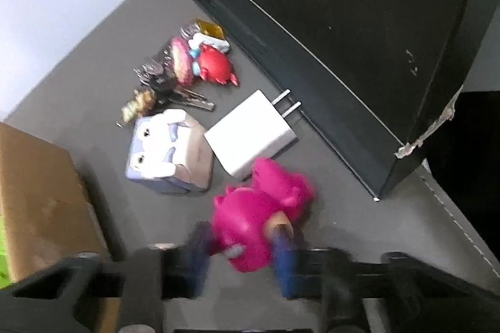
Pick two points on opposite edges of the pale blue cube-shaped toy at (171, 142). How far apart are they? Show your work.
True size ~ 5.8 cm
Edges: (165, 192), (176, 108)
Size in pixels = sqrt((176 - 165)**2 + (192 - 108)**2) = 85 px
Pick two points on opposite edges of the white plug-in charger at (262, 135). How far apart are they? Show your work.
True size ~ 4.1 cm
Edges: (238, 105), (276, 153)
Size in pixels = sqrt((276 - 238)**2 + (153 - 105)**2) = 61 px
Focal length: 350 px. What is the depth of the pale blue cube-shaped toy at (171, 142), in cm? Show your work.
Distance = focal length * true size / size in pixels = 350 * 5.8 / 85 = 23.9 cm
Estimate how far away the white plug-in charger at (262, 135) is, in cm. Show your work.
Distance = focal length * true size / size in pixels = 350 * 4.1 / 61 = 23.5 cm
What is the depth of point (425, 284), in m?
0.075
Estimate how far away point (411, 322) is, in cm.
5.6
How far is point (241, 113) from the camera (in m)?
0.235
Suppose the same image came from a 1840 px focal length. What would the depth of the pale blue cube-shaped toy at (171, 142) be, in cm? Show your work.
Distance = focal length * true size / size in pixels = 1840 * 5.8 / 85 = 125.6 cm
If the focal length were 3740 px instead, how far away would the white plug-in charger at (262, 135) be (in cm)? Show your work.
Distance = focal length * true size / size in pixels = 3740 * 4.1 / 61 = 251.4 cm
